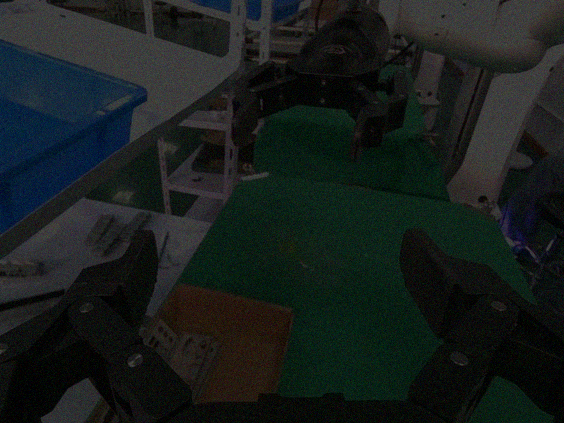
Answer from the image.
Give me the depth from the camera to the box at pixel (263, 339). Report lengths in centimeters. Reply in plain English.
It's 55.6 centimeters away.
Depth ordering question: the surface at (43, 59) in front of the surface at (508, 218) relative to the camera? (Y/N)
Y
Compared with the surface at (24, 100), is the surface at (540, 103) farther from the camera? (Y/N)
Y
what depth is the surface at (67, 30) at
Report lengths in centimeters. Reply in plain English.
64.3 centimeters or so.
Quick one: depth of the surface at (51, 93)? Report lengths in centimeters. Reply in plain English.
Its depth is about 42.3 centimeters.
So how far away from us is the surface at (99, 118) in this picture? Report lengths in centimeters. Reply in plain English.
Somewhere near 33.7 centimeters.
